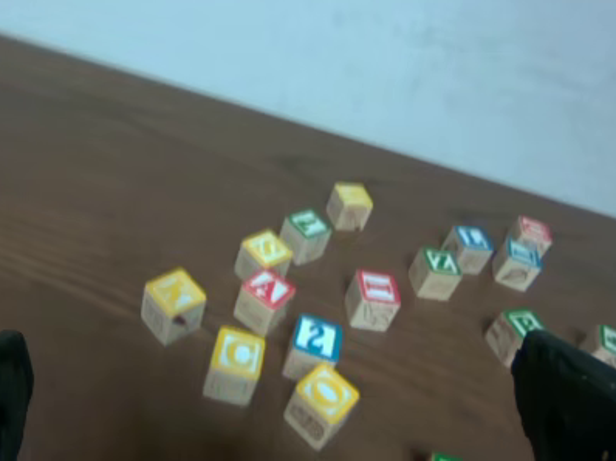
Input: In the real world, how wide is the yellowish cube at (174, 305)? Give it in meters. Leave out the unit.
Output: 0.044
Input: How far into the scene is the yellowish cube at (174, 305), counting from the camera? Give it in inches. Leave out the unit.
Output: 12.5
